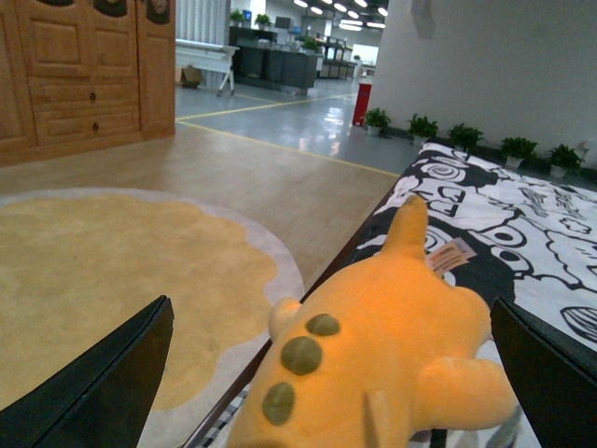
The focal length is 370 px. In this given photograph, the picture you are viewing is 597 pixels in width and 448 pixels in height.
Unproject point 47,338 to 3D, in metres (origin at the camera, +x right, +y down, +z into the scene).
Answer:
(-0.694, 0.304, 1.015)

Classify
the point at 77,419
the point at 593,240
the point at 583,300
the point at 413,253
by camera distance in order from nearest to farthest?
the point at 77,419
the point at 413,253
the point at 583,300
the point at 593,240

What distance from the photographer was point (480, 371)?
0.752ft

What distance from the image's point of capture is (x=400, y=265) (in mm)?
286

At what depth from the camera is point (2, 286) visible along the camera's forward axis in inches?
46.51

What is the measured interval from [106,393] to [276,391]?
0.428ft

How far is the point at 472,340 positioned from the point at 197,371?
2.889 feet

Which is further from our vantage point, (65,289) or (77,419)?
(65,289)

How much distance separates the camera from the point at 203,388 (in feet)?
3.11

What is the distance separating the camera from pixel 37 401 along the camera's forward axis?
0.211 feet

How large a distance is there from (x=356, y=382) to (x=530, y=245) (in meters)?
0.64

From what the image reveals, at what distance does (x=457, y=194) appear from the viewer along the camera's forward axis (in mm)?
901

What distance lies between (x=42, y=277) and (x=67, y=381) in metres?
1.44

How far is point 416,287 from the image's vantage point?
0.881 ft

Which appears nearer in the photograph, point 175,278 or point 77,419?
point 77,419

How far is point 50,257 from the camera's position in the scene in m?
1.36

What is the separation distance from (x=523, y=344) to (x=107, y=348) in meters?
0.10

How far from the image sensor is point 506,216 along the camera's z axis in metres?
0.81

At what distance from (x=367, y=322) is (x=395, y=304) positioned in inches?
1.18

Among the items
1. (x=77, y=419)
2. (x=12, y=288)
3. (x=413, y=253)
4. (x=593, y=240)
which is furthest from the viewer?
(x=12, y=288)

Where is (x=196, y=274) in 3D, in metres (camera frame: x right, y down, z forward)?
(-0.380, 0.173, 1.379)

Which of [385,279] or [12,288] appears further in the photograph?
[12,288]

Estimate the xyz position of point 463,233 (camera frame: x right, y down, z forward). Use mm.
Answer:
(311, 10, 700)
